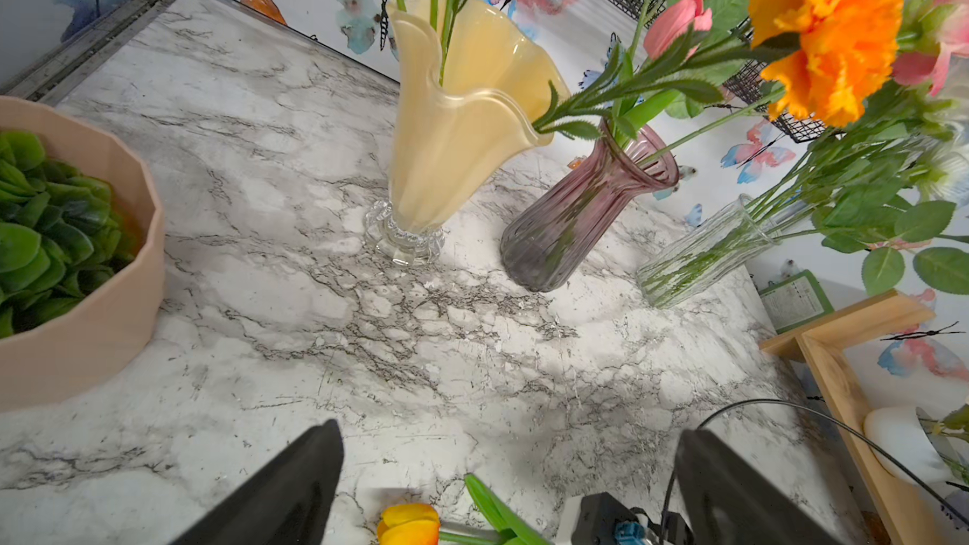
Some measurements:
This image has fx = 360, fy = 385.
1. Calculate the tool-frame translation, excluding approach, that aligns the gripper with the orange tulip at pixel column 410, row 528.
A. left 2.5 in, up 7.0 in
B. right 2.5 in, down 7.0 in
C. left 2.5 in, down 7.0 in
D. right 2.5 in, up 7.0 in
C. left 2.5 in, down 7.0 in
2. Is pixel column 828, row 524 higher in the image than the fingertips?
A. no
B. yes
A. no
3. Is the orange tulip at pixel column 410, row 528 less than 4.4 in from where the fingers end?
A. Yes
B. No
B. No
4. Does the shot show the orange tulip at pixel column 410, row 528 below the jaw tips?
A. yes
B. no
A. yes
